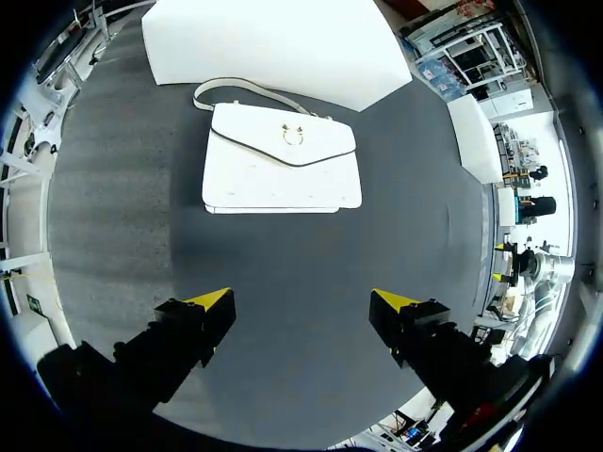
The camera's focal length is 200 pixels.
Is the gap between the camera and point x=220, y=118 smaller than 28 centimetres?
Options: Yes | No
Answer:
Yes
Is the gap between the camera and point x=321, y=254 smaller than 10 centimetres?
Options: No | Yes
Answer:
No
Is the gap between the camera and point x=238, y=154 smaller than 10 centimetres?
Options: Yes | No
Answer:
No
